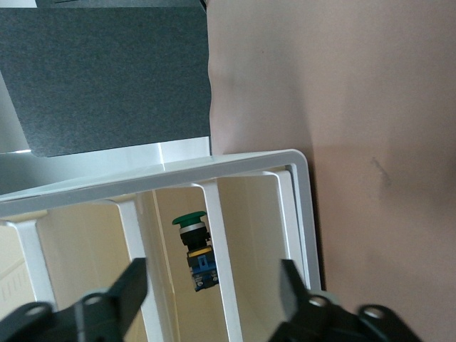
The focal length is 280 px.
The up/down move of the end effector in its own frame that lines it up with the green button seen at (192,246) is 2.3 centimeters down.
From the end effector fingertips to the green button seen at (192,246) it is 12.4 centimeters.
